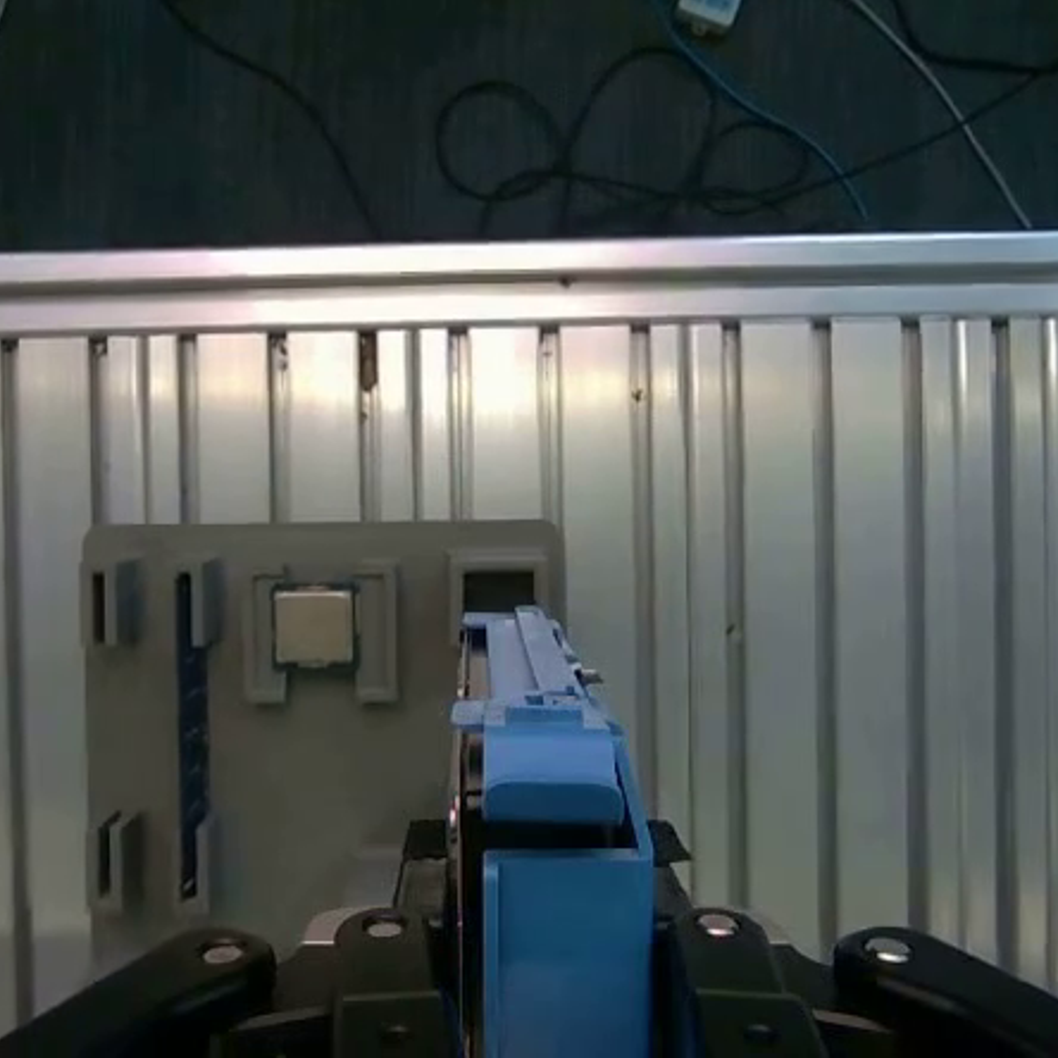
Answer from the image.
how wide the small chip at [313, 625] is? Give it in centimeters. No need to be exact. 3
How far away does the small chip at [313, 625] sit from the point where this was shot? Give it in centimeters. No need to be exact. 40
